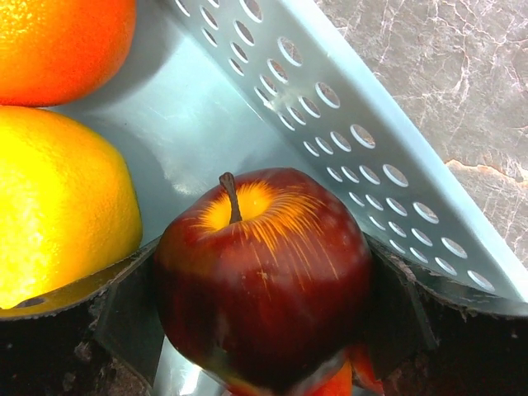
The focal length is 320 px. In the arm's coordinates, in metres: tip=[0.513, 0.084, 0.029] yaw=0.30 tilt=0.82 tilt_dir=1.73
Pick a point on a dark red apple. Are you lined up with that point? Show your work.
Dark red apple: at (264, 289)
Going straight down, the gripper lands at: (264, 239)
Gap right in the picture ~ -0.010 m
Gap up in the picture ~ 0.001 m
Picture right, in the arm's axes = (cos(yaw), sin(yaw)) = (cos(0.30), sin(0.30)) = (0.955, 0.296)
Picture up, in the arm's axes = (-sin(yaw), cos(yaw)) = (-0.296, 0.955)
Move = gap right * picture right + gap up * picture up = -0.010 * (0.955, 0.296) + 0.001 * (-0.296, 0.955) = (-0.010, -0.002) m
Goal = tip + move = (0.513, 0.084) + (-0.010, -0.002) = (0.503, 0.082) m
Distance to move = sqrt((-0.010)**2 + (-0.002)**2) = 0.010 m
Lined up (within 0.02 m)? 0.010 < 0.02, so yes
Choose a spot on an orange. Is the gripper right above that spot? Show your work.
Orange: at (58, 40)
Going straight down, the gripper lands at: (264, 239)
Gap right in the picture ~ -0.066 m
Gap up in the picture ~ 0.070 m
Picture right, in the arm's axes = (cos(yaw), sin(yaw)) = (cos(0.30), sin(0.30)) = (0.955, 0.296)
Picture up, in the arm's axes = (-sin(yaw), cos(yaw)) = (-0.296, 0.955)
Move = gap right * picture right + gap up * picture up = -0.066 * (0.955, 0.296) + 0.070 * (-0.296, 0.955) = (-0.084, 0.047) m
Goal = tip + move = (0.513, 0.084) + (-0.084, 0.047) = (0.429, 0.131) m
Distance to move = sqrt((-0.084)**2 + 0.047**2) = 0.096 m
Lined up (within 0.02 m)? 0.096 >= 0.02, so no
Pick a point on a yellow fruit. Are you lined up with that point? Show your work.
Yellow fruit: at (58, 206)
Going straight down, the gripper lands at: (264, 239)
Gap right in the picture ~ -0.067 m
Gap up in the picture ~ 0.022 m
Picture right, in the arm's axes = (cos(yaw), sin(yaw)) = (cos(0.30), sin(0.30)) = (0.955, 0.296)
Picture up, in the arm's axes = (-sin(yaw), cos(yaw)) = (-0.296, 0.955)
Move = gap right * picture right + gap up * picture up = -0.067 * (0.955, 0.296) + 0.022 * (-0.296, 0.955) = (-0.070, 0.001) m
Goal = tip + move = (0.513, 0.084) + (-0.070, 0.001) = (0.443, 0.085) m
Distance to move = sqrt((-0.070)**2 + 0.001**2) = 0.070 m
Lined up (within 0.02 m)? 0.070 >= 0.02, so no
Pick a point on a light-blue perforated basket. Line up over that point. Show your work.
Light-blue perforated basket: at (372, 165)
Going straight down, the gripper lands at: (264, 239)
Gap right in the picture ~ 0.029 m
Gap up in the picture ~ 0.033 m
Picture right, in the arm's axes = (cos(yaw), sin(yaw)) = (cos(0.30), sin(0.30)) = (0.955, 0.296)
Picture up, in the arm's axes = (-sin(yaw), cos(yaw)) = (-0.296, 0.955)
Move = gap right * picture right + gap up * picture up = 0.029 * (0.955, 0.296) + 0.033 * (-0.296, 0.955) = (0.018, 0.040) m
Goal = tip + move = (0.513, 0.084) + (0.018, 0.040) = (0.531, 0.124) m
Distance to move = sqrt(0.018**2 + 0.040**2) = 0.044 m
Lined up before the move (within 0.02 m)? 0.044 >= 0.02, so no
